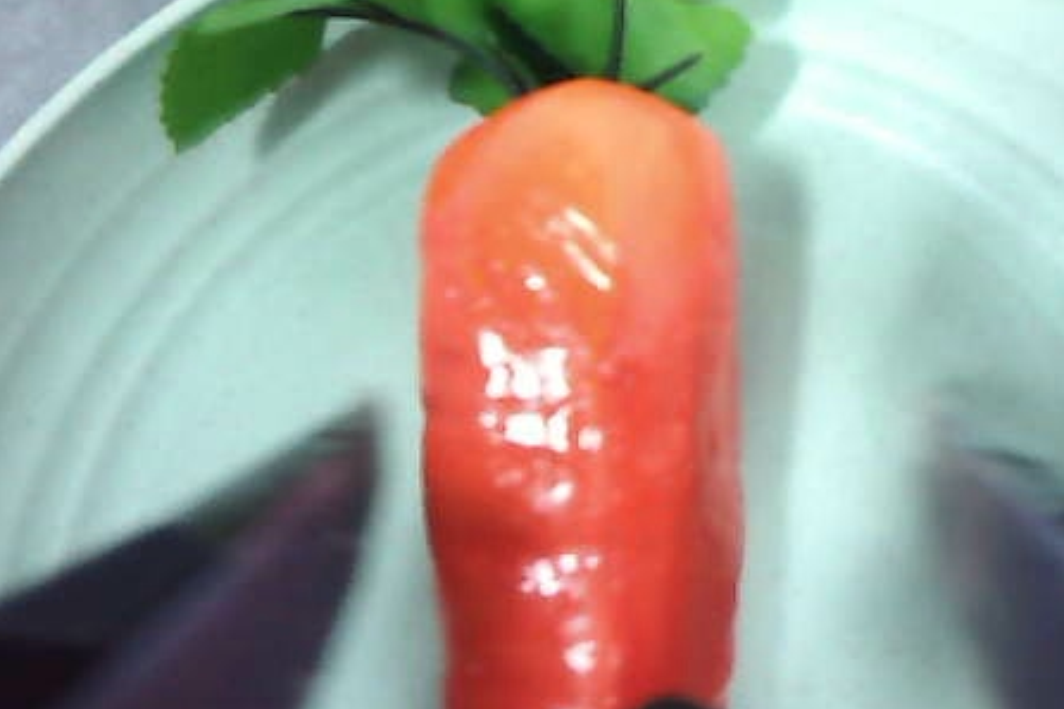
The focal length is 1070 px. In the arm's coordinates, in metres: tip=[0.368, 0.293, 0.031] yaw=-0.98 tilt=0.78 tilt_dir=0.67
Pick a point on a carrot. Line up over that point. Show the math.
Carrot: at (577, 412)
Going straight down, the gripper lands at: (653, 424)
Offset right in the image ≈ -0.006 m
Offset up in the image ≈ -0.004 m
Image right, in the arm's axes = (cos(yaw), sin(yaw)) = (cos(-0.98), sin(-0.98)) = (0.557, -0.830)
Image up, in the arm's axes = (-sin(yaw), cos(yaw)) = (0.830, 0.557)
Move = offset right × image right + offset up × image up = -0.006 × (0.557, -0.830) + (-0.004) × (0.830, 0.557) = (-0.007, 0.003) m
New position = tip + move = (0.368, 0.293) + (-0.007, 0.003) = (0.361, 0.296) m
Distance to move = √((-0.007)² + 0.003²) = 0.008 m
Already lined up (within 0.02 m)? 0.008 < 0.02, so yes
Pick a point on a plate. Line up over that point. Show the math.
Plate: at (1017, 248)
Going straight down, the gripper lands at: (653, 424)
Offset right in the image ≈ 0.050 m
Offset up in the image ≈ 0.026 m
Image right, in the arm's axes = (cos(yaw), sin(yaw)) = (cos(-0.98), sin(-0.98)) = (0.557, -0.830)
Image up, in the arm's axes = (-sin(yaw), cos(yaw)) = (0.830, 0.557)
Move = offset right × image right + offset up × image up = 0.050 × (0.557, -0.830) + 0.026 × (0.830, 0.557) = (0.049, -0.027) m
New position = tip + move = (0.368, 0.293) + (0.049, -0.027) = (0.417, 0.266) m
Distance to move = √(0.049² + (-0.027)²) = 0.056 m
Already lined up (within 0.02 m)? 0.056 ≥ 0.02, so no
